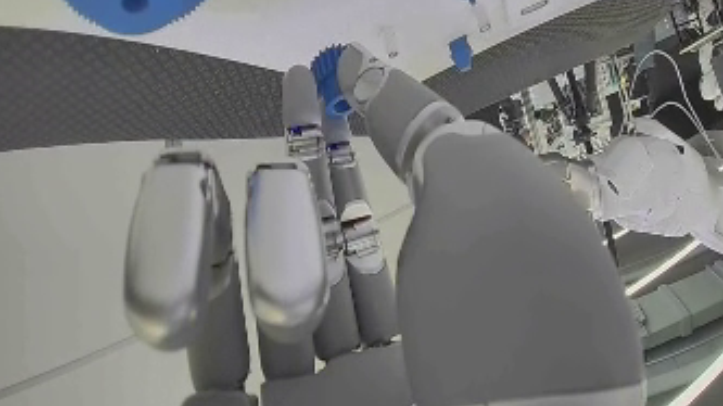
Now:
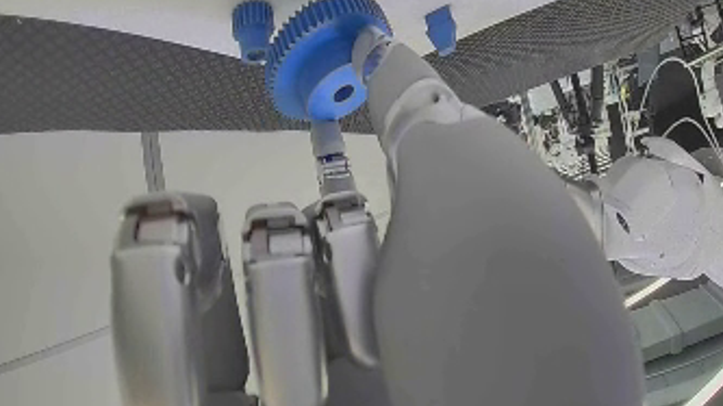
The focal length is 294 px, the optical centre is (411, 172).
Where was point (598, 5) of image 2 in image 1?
[579, 20]
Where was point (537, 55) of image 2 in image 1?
[536, 58]
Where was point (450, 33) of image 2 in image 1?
[467, 55]
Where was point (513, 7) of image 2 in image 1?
[512, 31]
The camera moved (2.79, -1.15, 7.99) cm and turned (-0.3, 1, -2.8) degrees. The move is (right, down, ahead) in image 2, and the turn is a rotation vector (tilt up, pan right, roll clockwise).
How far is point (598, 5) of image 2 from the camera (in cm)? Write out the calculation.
In image 1: (579, 20)
Lens distortion: too large to triangulate
Estimated depth: about 24.6 cm
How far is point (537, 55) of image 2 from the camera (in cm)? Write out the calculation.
In image 1: (536, 58)
Lens distortion: too large to triangulate
Estimated depth: about 37.0 cm
